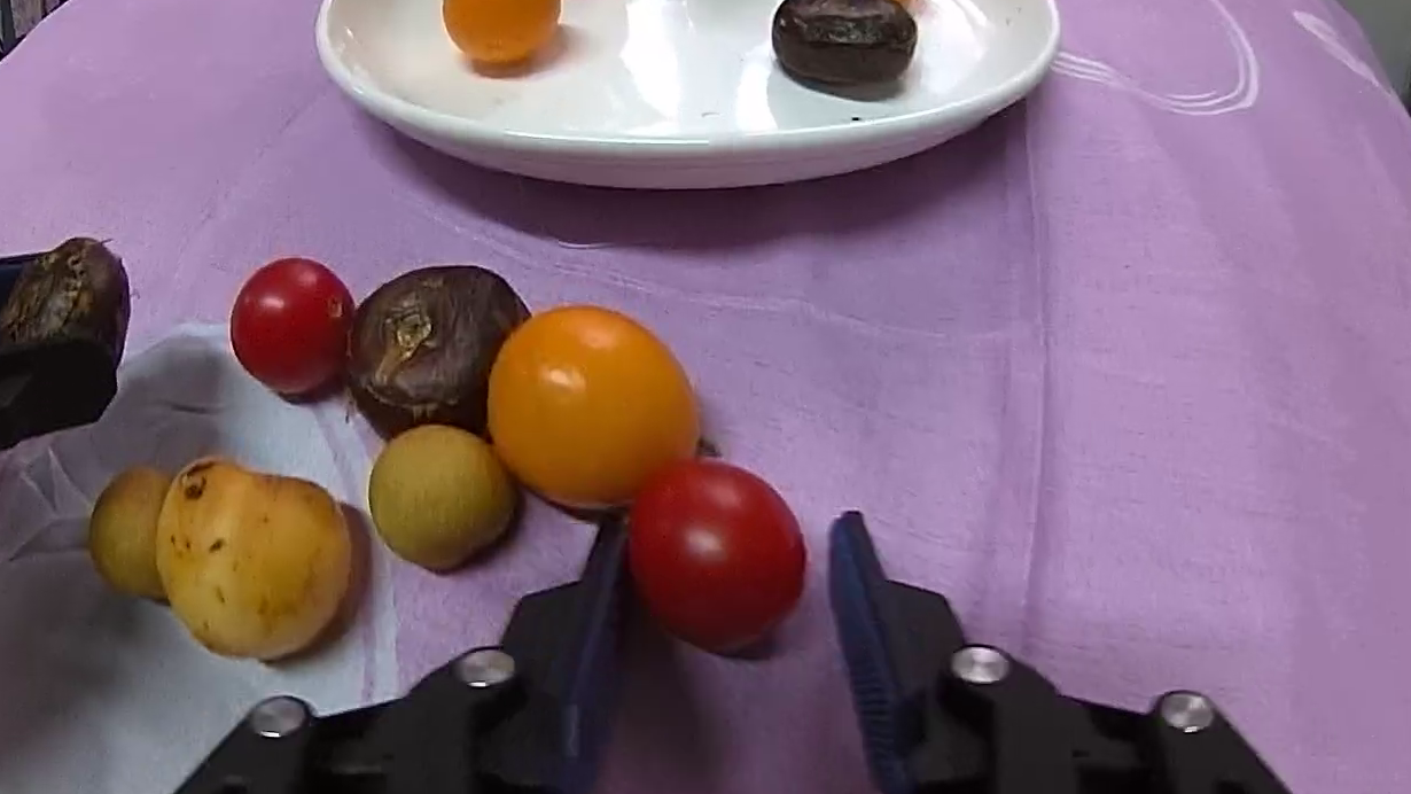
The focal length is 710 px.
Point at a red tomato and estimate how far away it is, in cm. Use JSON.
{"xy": [714, 540], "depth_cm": 10.2}
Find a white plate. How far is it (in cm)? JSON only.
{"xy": [656, 85], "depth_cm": 20.2}
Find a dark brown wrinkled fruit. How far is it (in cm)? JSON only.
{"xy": [841, 33], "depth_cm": 18.7}
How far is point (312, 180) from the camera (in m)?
0.182
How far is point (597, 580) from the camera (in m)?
0.100
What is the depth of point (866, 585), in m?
0.097
